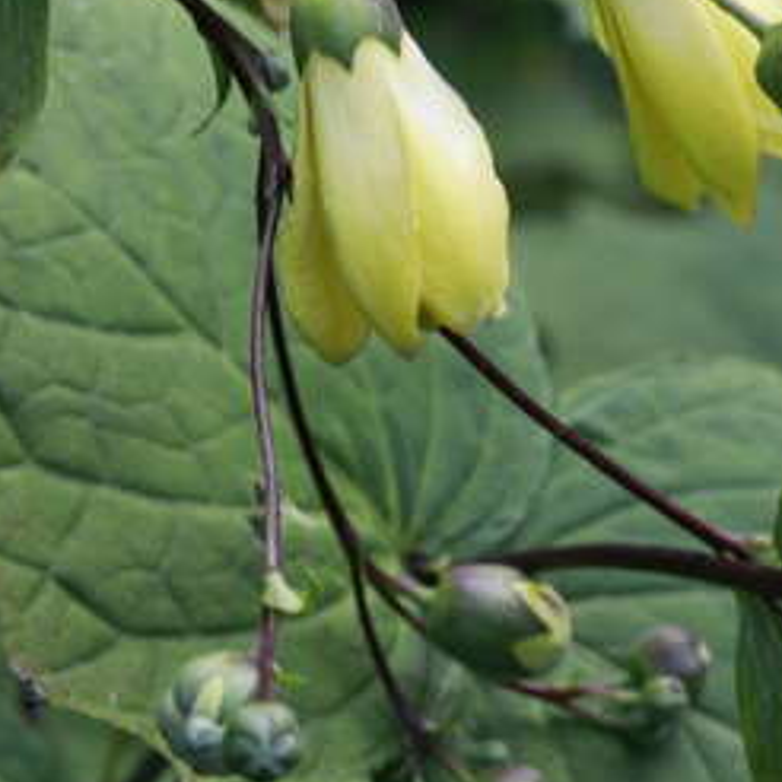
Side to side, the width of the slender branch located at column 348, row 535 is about 0.002 m.
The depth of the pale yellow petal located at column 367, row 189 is 0.325 m.
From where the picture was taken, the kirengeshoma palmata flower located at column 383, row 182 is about 0.325 m away.
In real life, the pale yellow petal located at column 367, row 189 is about 0.030 m long.
